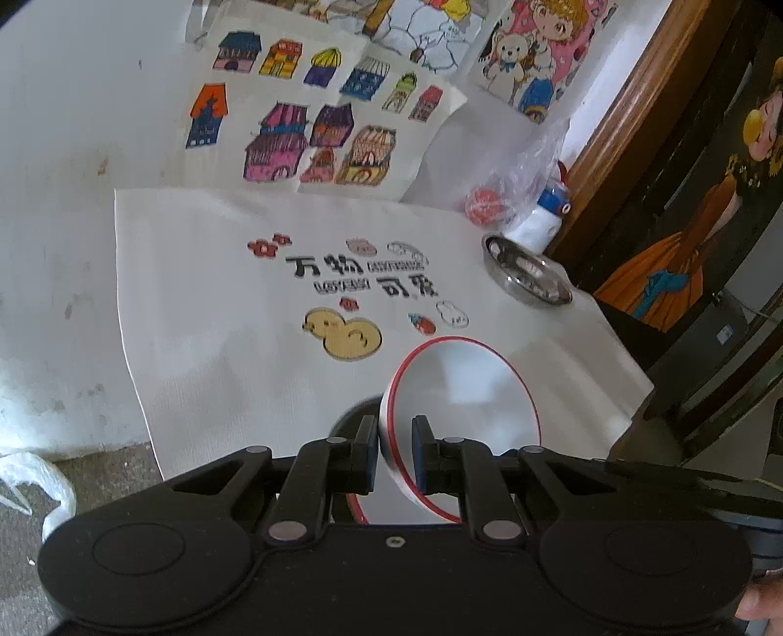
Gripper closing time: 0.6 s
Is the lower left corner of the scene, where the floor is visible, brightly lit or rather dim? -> The floor in the lower left corner is rather dim.
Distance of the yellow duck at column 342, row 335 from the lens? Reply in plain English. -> Around 12.3 inches.
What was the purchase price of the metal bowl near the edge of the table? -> The price of the metal bowl cannot be determined from the photo.
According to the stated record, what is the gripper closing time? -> The gripper closing time is 0.6 s.
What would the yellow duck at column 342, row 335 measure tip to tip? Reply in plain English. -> Looks like 2.8 inches.
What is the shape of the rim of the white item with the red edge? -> Round
